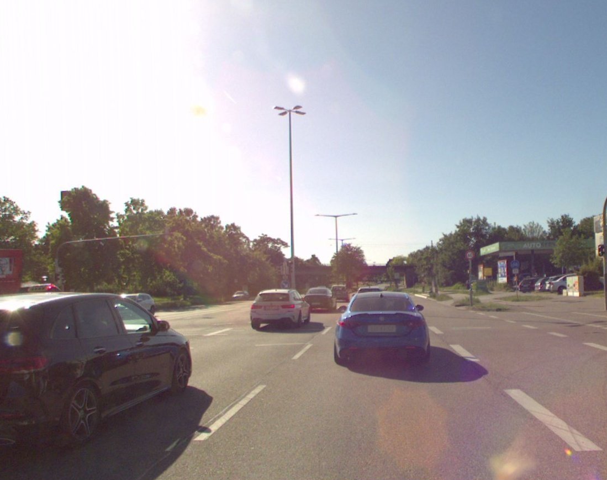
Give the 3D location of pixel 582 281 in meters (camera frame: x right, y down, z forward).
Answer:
(19.24, 2.84, 34.45)

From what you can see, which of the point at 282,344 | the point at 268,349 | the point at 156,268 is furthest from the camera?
the point at 156,268

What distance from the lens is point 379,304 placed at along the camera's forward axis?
983 centimetres

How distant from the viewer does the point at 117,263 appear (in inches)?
2045

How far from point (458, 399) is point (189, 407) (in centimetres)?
346

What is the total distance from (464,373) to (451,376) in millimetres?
564

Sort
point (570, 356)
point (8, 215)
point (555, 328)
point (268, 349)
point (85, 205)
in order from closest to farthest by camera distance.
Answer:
point (570, 356)
point (268, 349)
point (555, 328)
point (85, 205)
point (8, 215)

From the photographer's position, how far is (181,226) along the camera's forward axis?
7514 centimetres

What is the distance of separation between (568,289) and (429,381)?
33832 millimetres

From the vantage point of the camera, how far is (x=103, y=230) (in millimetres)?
52602

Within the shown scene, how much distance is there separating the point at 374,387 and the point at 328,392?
2.55ft

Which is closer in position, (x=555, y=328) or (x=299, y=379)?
(x=299, y=379)

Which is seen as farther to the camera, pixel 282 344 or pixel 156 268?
pixel 156 268

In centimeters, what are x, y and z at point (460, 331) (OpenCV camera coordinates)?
(505, 289, 1639)

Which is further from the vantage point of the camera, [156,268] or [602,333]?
[156,268]

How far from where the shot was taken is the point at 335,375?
910 cm

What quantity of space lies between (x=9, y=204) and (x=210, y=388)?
8476 centimetres

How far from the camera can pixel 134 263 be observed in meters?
62.3

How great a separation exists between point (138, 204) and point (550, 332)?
55.2m

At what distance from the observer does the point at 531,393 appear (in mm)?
6870

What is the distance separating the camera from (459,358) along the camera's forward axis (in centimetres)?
1059

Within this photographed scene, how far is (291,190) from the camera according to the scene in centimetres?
3986

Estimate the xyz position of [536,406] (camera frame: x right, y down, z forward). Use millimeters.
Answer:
(2864, 2017, 6128)
